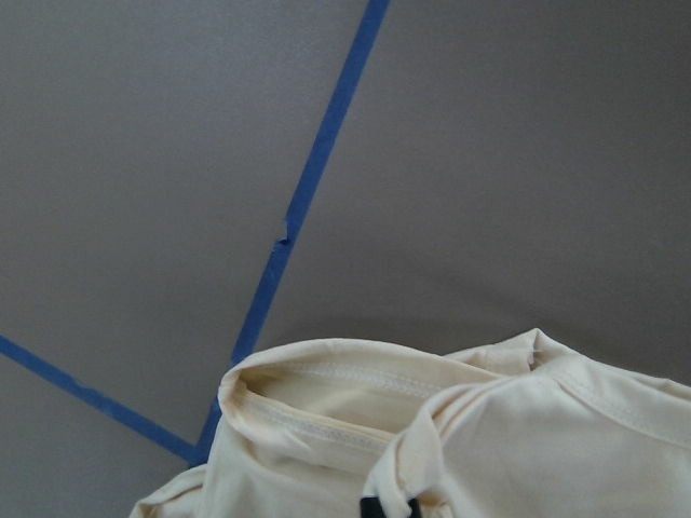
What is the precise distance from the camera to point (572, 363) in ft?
0.657

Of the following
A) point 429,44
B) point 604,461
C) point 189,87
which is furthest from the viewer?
point 189,87

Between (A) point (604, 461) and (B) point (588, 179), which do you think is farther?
(B) point (588, 179)

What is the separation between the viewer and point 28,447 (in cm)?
30.0

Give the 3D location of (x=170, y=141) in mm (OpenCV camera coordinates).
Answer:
(-95, -62, 269)

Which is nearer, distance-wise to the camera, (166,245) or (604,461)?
(604,461)

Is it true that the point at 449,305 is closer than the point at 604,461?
No

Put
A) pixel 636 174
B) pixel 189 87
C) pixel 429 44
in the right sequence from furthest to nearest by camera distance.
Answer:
pixel 189 87 → pixel 429 44 → pixel 636 174

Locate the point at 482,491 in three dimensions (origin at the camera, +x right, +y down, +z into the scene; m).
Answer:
(0.052, 0.090, 0.191)

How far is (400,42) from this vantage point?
0.237 metres

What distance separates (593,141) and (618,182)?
0.021 metres

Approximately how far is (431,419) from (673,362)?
110mm

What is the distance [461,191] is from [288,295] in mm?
98

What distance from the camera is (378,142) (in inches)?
9.48

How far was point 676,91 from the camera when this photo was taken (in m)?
0.209

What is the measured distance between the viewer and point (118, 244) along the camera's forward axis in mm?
279

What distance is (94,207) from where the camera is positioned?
0.283 meters

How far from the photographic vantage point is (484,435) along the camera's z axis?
0.620 feet

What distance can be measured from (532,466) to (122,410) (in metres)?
0.217

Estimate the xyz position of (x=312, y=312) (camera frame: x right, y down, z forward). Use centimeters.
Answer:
(-1.7, 2.7, 24.8)

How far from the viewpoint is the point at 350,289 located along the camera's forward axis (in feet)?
0.796

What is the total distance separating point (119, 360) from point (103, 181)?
101 mm

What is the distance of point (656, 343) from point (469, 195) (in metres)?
0.101
